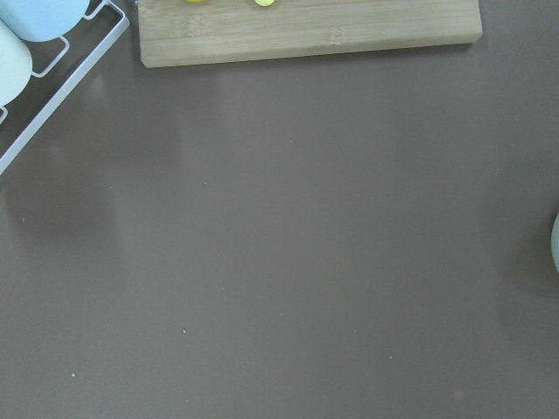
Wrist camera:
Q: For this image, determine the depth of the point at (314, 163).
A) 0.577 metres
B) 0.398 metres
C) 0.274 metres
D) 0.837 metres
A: B) 0.398 metres
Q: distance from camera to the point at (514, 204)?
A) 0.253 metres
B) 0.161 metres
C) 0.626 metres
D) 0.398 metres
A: D) 0.398 metres
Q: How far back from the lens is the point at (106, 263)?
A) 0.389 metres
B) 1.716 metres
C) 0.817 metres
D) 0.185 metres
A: A) 0.389 metres
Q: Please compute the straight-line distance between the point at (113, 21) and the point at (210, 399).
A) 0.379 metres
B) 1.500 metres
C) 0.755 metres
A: A) 0.379 metres
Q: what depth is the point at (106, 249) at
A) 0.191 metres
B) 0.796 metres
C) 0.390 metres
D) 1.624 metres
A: C) 0.390 metres
